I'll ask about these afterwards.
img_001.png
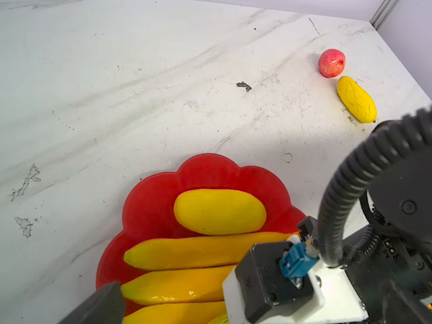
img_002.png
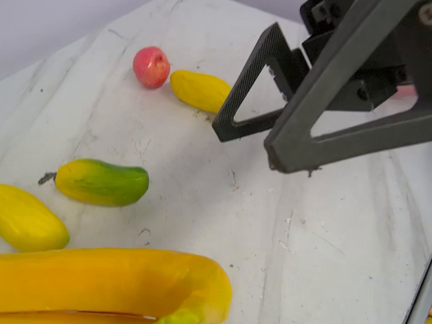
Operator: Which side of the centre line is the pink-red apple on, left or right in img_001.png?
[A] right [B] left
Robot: A
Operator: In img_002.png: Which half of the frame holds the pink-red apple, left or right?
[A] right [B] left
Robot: B
